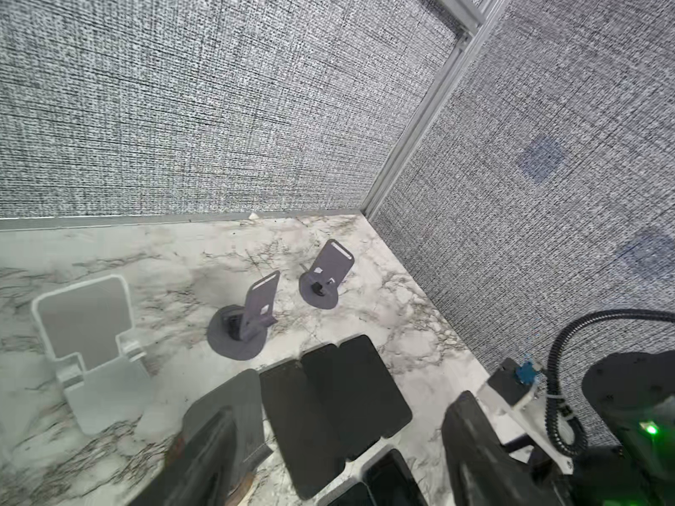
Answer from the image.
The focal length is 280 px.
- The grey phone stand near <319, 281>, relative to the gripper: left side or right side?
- left
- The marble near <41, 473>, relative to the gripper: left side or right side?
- left
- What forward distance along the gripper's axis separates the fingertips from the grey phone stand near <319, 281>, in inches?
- 14.7in
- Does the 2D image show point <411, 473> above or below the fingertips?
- below
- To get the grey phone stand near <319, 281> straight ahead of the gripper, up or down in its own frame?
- down
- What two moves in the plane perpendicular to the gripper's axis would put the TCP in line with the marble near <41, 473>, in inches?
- 10.2in left, 7.1in down
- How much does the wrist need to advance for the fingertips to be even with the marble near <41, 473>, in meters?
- 0.085m
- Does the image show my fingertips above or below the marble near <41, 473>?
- above
